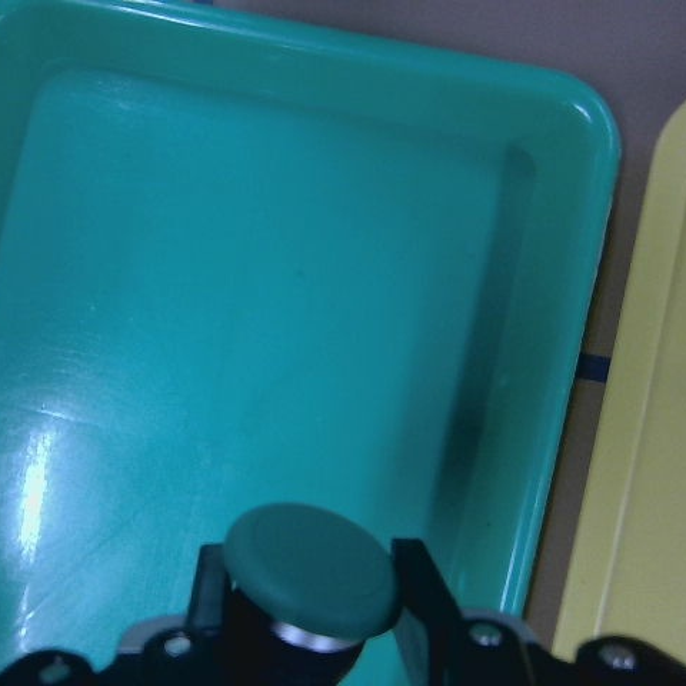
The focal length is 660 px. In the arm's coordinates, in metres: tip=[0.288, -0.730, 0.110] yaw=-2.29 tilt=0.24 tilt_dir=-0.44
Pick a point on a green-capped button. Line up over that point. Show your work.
Green-capped button: at (302, 560)
Where the gripper would land: (311, 520)
Error right in the image ≈ -0.001 m
Error up in the image ≈ 0.010 m (as if seen from straight overhead; perspective puts the point's pixel below the landing spot)
Image right, in the arm's axes = (cos(yaw), sin(yaw)) = (cos(-2.29), sin(-2.29)) = (-0.659, -0.752)
Image up, in the arm's axes = (-sin(yaw), cos(yaw)) = (0.752, -0.659)
Move = error right × image right + error up × image up = -0.001 × (-0.659, -0.752) + 0.010 × (0.752, -0.659) = (0.008, -0.006) m
Goal = tip + move = (0.288, -0.730) + (0.008, -0.006) = (0.296, -0.736) m
Distance to move = √(0.008² + (-0.006)²) = 0.010 m
Already lined up (within 0.02 m)? 0.010 < 0.02, so yes
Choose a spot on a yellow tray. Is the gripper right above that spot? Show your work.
Yellow tray: at (640, 579)
Where the gripper would land: (311, 520)
Error right in the image ≈ 0.125 m
Error up in the image ≈ -0.024 m
Image right, in the arm's axes = (cos(yaw), sin(yaw)) = (cos(-2.29), sin(-2.29)) = (-0.659, -0.752)
Image up, in the arm's axes = (-sin(yaw), cos(yaw)) = (0.752, -0.659)
Move = error right × image right + error up × image up = 0.125 × (-0.659, -0.752) + (-0.024) × (0.752, -0.659) = (-0.100, -0.078) m
Goal = tip + move = (0.288, -0.730) + (-0.100, -0.078) = (0.188, -0.808) m
Distance to move = √((-0.100)² + (-0.078)²) = 0.127 m
Lined up (within 0.02 m)? 0.127 ≥ 0.02, so no
